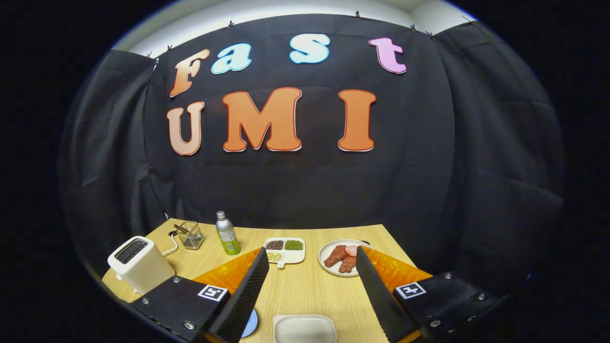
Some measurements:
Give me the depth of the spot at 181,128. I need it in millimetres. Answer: 774 mm
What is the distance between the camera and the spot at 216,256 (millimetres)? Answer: 523 mm
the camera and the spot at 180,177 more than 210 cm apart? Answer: no
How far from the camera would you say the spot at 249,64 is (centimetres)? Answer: 65.8 cm
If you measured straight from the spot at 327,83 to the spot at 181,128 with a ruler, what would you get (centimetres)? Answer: 80.4 cm
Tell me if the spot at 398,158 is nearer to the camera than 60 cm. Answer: no
